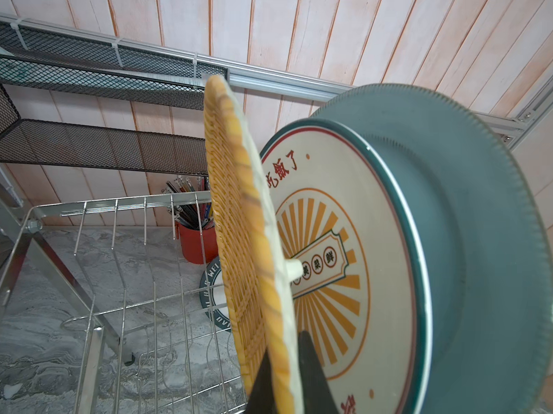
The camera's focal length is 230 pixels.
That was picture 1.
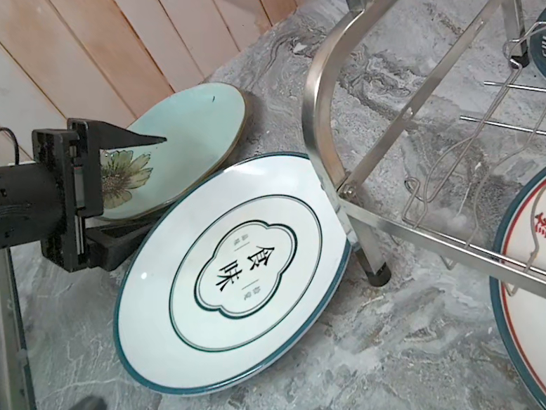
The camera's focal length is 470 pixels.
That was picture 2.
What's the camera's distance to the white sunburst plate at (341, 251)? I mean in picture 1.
Somewhere near 13.5cm.

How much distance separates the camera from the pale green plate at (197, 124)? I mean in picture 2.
Estimated at 55.4cm.

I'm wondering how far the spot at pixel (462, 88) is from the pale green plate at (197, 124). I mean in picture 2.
They're about 29.9cm apart.

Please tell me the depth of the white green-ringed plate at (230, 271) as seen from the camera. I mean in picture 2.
Somewhere near 38.6cm.

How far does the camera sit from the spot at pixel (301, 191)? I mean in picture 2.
39.6cm, roughly.

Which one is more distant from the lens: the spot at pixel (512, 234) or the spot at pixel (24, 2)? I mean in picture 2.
The spot at pixel (24, 2) is the farther one.

